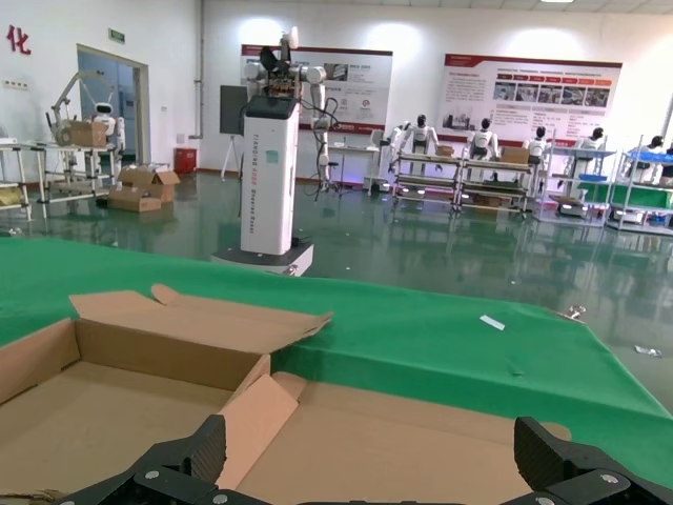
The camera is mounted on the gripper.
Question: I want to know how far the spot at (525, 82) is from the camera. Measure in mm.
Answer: roughly 6003 mm

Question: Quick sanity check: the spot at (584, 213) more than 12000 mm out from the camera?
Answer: no

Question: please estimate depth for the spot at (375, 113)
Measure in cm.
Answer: roughly 641.8 cm

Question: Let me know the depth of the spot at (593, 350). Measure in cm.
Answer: roughly 60.1 cm

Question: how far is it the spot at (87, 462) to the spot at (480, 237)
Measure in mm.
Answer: roughly 4695 mm

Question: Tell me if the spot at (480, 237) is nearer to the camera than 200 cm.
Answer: no

